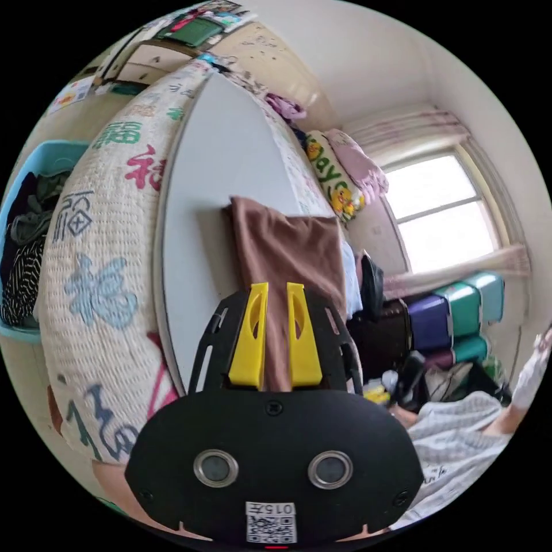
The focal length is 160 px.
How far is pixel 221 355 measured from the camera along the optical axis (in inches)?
2.73

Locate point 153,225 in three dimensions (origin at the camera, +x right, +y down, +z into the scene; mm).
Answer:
(-149, -68, 152)

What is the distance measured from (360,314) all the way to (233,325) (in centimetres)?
90.6

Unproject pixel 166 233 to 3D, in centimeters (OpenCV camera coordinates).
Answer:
(-13.0, -5.7, 15.7)

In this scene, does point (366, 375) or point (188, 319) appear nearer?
point (188, 319)

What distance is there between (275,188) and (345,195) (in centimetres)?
95.0

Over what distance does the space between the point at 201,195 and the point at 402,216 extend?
203.2cm

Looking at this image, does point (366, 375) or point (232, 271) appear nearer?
point (232, 271)

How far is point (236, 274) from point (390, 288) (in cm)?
148.7

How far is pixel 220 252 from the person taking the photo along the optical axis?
8.55 inches

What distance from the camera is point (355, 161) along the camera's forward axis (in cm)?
97.6

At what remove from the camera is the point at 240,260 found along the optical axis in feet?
0.746

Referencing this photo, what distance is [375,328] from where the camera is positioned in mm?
951

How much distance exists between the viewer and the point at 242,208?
23.3 centimetres

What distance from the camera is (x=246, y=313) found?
0.308 ft

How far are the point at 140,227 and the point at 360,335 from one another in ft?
3.828

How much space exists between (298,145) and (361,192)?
2.219ft

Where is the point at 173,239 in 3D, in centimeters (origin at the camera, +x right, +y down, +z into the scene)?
(-12.3, -5.0, 16.4)

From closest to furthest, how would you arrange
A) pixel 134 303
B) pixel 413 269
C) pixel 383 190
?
pixel 134 303 → pixel 383 190 → pixel 413 269

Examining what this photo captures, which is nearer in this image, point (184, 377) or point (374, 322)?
point (184, 377)

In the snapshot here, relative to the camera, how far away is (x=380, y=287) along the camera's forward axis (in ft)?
2.883

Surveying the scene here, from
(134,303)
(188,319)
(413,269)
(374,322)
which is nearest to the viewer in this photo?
(134,303)

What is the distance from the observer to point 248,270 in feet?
0.729
